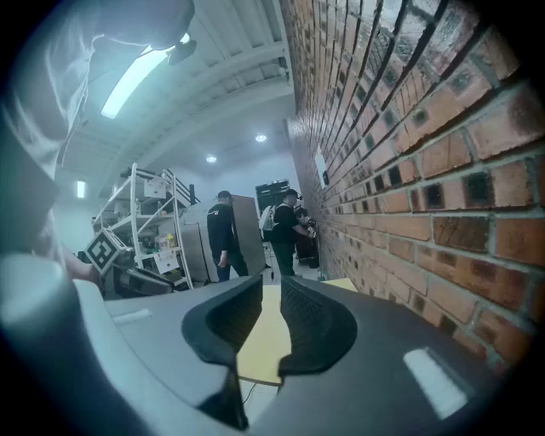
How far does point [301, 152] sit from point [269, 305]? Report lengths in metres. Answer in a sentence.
The straight-line distance between point [269, 305] and point [301, 152] is 2.17 m.
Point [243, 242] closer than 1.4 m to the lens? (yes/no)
no
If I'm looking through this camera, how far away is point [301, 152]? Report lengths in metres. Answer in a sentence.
The scene depth at point [301, 152] is 2.06 m.
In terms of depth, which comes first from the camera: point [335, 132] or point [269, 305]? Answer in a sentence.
Between point [335, 132] and point [269, 305], the one more in the foreground is point [335, 132].
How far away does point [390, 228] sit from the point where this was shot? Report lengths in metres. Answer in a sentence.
Point [390, 228] appears at a camera distance of 0.29 m.
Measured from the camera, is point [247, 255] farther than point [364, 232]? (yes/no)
yes
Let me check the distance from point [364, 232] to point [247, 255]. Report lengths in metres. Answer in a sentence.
The distance separating point [364, 232] and point [247, 255] is roughly 2.41 m.
